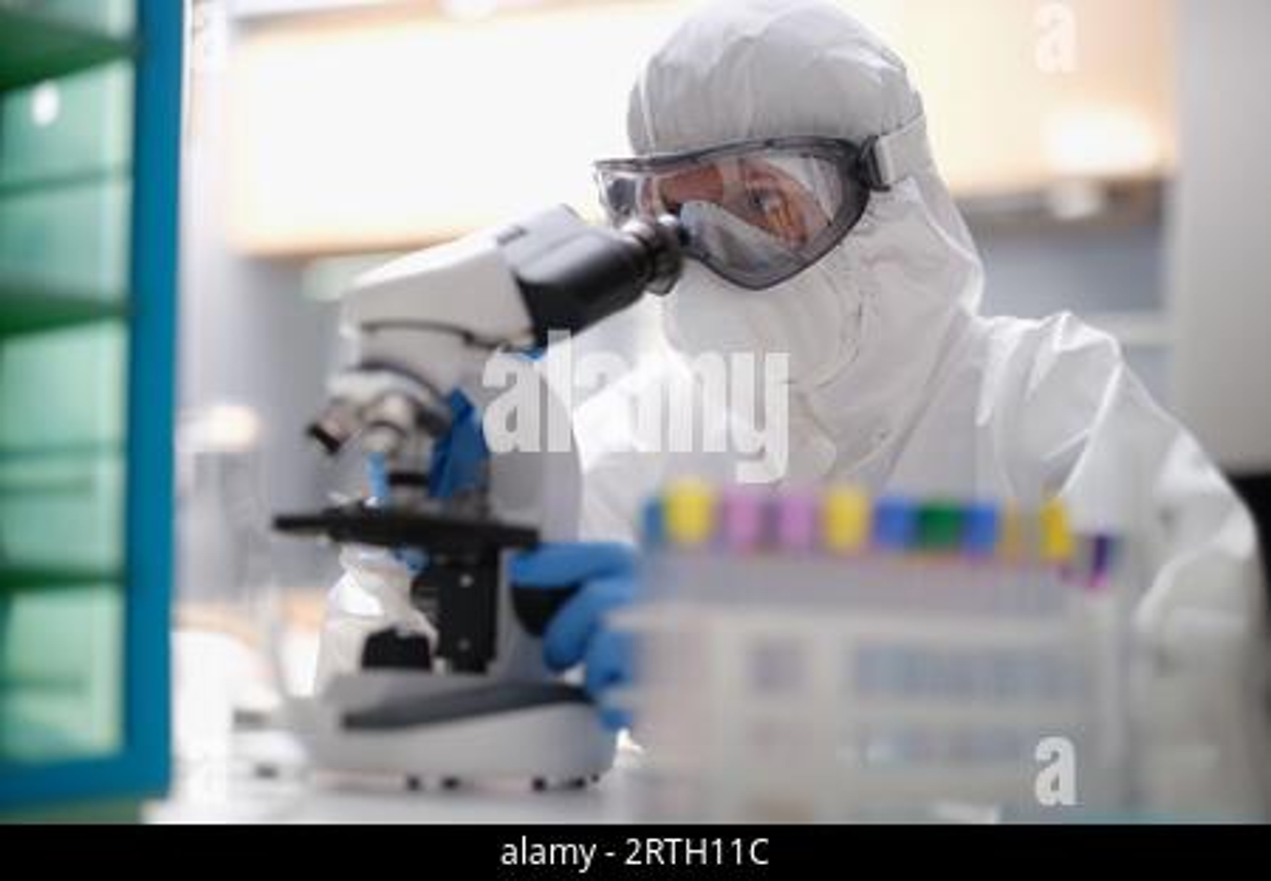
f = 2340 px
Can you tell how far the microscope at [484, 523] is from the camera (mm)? The estimated depth of the microscope at [484, 523] from the camera is 1256 millimetres.
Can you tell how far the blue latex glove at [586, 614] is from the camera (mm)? The estimated depth of the blue latex glove at [586, 614] from the camera is 1271 millimetres.
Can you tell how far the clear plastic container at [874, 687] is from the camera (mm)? The estimated depth of the clear plastic container at [874, 687] from the camera is 1093 millimetres.
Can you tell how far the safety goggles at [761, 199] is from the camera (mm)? The estimated depth of the safety goggles at [761, 199] from the camera is 1578 millimetres.
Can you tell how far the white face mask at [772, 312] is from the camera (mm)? The estimated depth of the white face mask at [772, 312] from the camera is 1675 millimetres.
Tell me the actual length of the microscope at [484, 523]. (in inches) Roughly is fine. The span of the microscope at [484, 523] along its longest direction is 12 inches.
